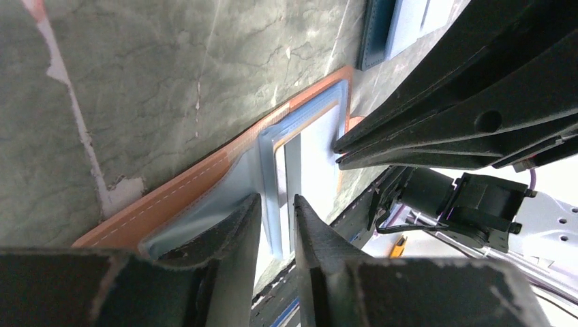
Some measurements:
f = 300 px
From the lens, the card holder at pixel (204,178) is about 11.7 centimetres away.
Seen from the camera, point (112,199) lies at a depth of 9.0 centimetres.
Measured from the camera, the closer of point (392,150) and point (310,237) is point (310,237).
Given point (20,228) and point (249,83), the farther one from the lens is point (249,83).
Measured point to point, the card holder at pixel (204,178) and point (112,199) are 3.5 centimetres apart.
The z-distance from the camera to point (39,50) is 6.3 centimetres.
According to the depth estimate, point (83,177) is 8.1 centimetres from the camera.
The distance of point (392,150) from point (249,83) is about 7.4 centimetres.
